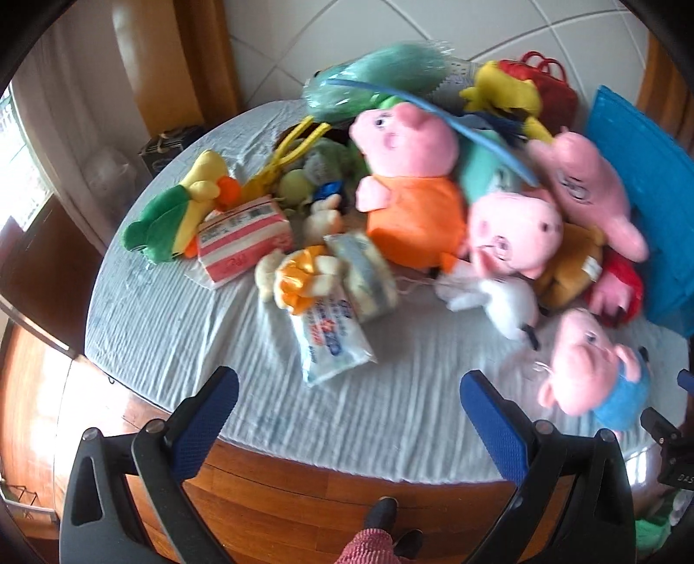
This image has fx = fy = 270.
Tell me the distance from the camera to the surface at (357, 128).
252 mm
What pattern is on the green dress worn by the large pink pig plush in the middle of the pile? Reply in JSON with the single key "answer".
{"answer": "The large pink pig plush's dress is orange, not green, and it looks plain."}
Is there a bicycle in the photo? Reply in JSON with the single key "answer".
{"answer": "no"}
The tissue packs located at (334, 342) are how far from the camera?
256 mm
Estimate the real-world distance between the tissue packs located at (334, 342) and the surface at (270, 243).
141 mm
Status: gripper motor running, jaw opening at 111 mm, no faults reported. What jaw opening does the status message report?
The status message reports a jaw opening of 111 mm.
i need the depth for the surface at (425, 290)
303 mm
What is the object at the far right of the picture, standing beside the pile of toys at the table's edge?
It is a blue plastic crate.
